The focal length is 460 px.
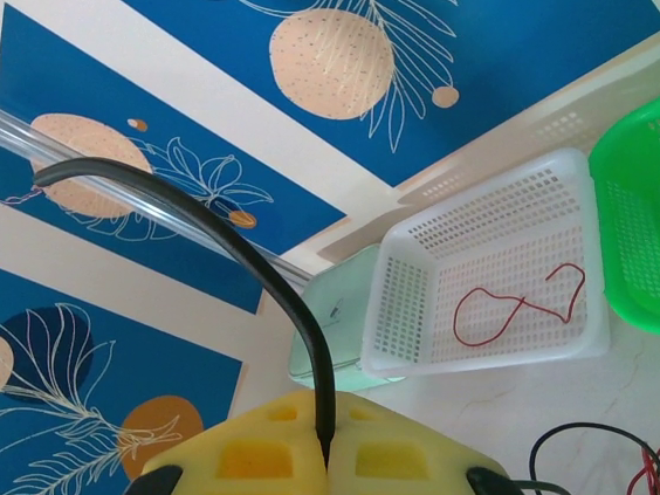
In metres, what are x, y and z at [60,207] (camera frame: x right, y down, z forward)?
(-0.502, -0.074, 0.839)

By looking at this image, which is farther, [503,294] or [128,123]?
[128,123]

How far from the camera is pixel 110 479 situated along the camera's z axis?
2.452ft

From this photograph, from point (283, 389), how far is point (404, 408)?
0.358m

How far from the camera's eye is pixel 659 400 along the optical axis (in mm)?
457

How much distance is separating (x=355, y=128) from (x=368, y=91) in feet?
0.232

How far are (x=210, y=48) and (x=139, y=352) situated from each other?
55.1 centimetres

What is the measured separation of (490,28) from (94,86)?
1.919 feet

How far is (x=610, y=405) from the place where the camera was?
48.9 centimetres

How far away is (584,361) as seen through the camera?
1.745ft

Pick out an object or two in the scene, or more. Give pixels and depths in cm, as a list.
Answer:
- white basket (408, 309): 74.7 cm

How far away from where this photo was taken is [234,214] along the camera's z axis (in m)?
0.953

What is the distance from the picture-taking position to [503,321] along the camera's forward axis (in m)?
0.636

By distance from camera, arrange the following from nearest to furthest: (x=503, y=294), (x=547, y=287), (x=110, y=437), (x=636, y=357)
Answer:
(x=636, y=357)
(x=547, y=287)
(x=503, y=294)
(x=110, y=437)

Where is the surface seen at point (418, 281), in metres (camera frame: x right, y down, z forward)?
(0.148, 0.057, 0.776)

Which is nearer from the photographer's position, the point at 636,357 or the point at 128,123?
the point at 636,357

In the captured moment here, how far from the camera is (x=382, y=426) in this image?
2.97 inches

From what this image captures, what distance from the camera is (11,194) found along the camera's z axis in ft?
2.612
